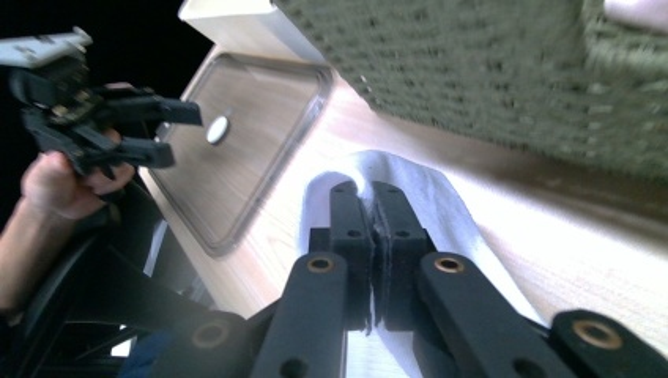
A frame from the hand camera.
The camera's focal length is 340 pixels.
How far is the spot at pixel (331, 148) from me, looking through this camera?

about 27.2 centimetres

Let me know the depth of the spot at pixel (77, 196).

about 33.5 centimetres

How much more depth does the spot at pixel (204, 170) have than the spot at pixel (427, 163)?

about 17.8 centimetres

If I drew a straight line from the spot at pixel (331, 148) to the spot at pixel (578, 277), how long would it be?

about 18.0 centimetres

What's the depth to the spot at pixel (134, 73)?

about 113.0 centimetres

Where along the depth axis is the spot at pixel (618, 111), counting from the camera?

about 11.4 centimetres

